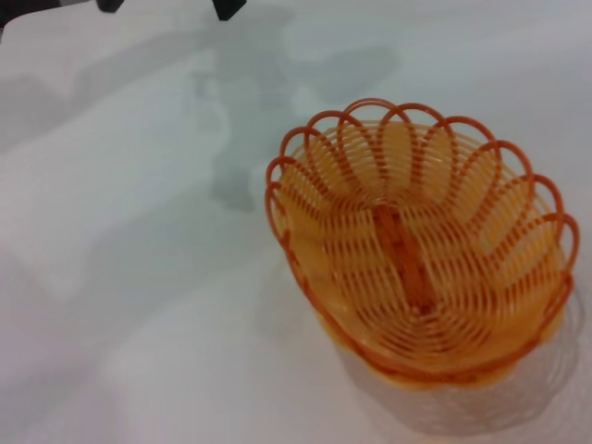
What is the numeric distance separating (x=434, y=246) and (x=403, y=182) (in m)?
0.05

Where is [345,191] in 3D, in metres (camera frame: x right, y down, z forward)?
(0.025, -0.019, 0.323)

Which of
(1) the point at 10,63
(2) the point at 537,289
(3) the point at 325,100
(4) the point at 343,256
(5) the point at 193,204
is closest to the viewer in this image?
(2) the point at 537,289

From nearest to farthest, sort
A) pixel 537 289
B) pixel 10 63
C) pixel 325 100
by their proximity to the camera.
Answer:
pixel 537 289, pixel 325 100, pixel 10 63

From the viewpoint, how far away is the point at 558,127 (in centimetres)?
40.8

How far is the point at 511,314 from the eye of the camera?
0.829 feet

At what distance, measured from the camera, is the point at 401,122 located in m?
0.33

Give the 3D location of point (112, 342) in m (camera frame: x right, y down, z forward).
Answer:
(-0.099, 0.062, 0.293)

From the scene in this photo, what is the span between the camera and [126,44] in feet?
1.81

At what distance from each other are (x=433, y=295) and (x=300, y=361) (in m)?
0.07

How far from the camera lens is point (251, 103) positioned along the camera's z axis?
460 mm

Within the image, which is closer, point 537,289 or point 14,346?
point 537,289

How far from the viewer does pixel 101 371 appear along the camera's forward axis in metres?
0.28

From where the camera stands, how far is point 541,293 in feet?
0.80

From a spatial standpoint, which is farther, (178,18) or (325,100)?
(178,18)

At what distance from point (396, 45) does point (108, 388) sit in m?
0.39

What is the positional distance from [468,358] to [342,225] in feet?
0.32

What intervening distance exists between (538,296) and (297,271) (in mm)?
105

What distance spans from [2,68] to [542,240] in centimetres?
50.2

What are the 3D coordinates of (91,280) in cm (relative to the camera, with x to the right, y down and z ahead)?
(-12.2, 3.3, 32.7)

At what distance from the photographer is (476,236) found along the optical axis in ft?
0.96

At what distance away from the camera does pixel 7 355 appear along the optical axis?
0.29m

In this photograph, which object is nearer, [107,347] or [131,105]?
[107,347]
